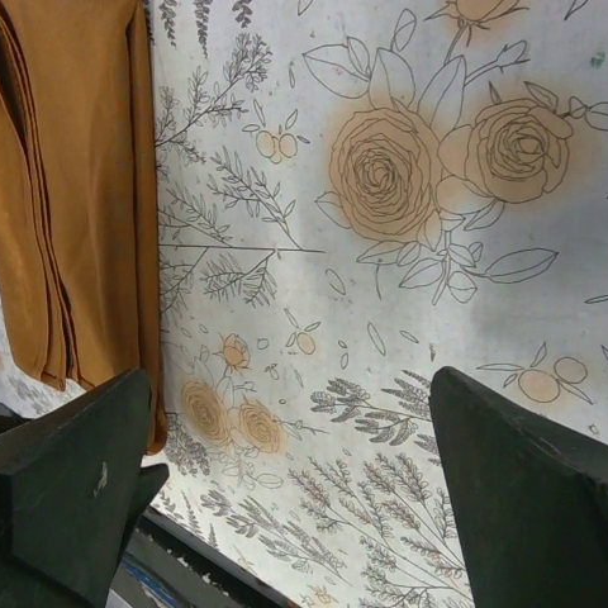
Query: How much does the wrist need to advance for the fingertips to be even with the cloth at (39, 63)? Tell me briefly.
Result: It's 168 mm.
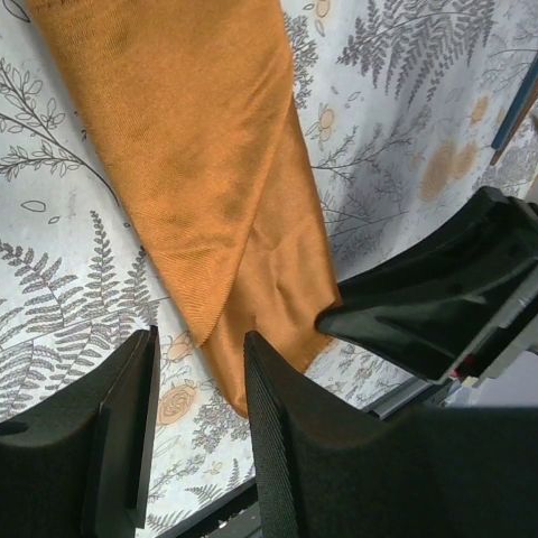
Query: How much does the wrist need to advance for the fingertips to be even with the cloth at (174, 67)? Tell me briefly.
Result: It's 79 mm.
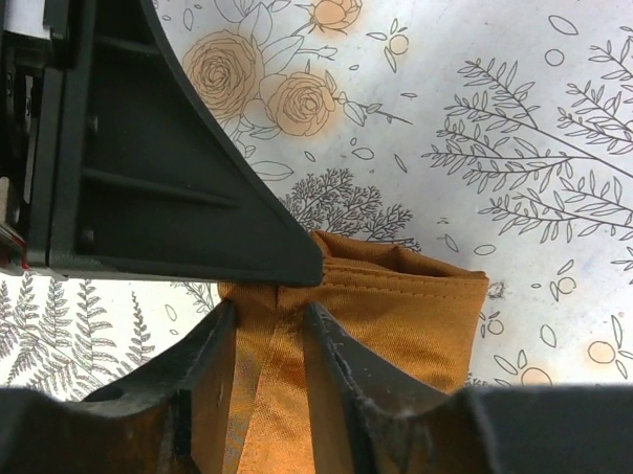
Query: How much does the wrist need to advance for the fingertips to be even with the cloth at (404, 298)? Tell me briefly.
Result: It's 5 mm.
